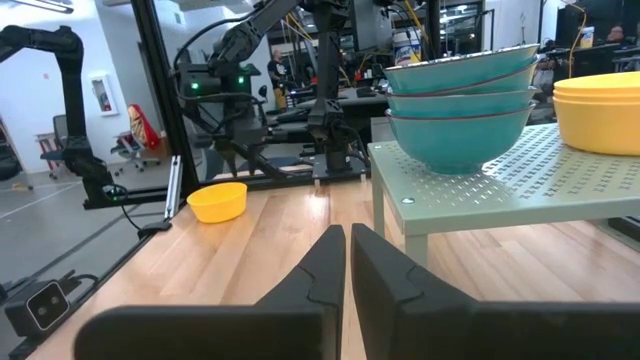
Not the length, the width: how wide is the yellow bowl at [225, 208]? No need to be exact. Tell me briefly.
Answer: It measures about 11 centimetres.
